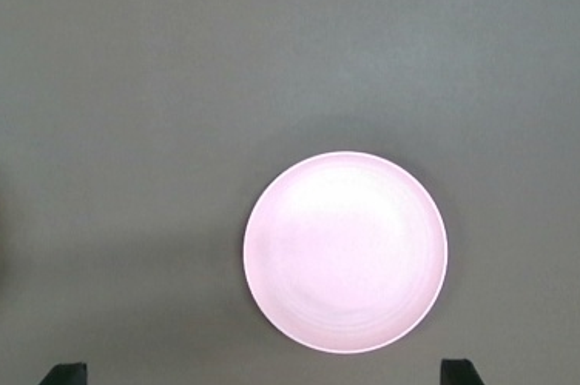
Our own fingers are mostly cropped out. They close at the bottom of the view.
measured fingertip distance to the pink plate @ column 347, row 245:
17.1 inches
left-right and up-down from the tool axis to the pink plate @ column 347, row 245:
right: 2.3 inches, down: 3.1 inches
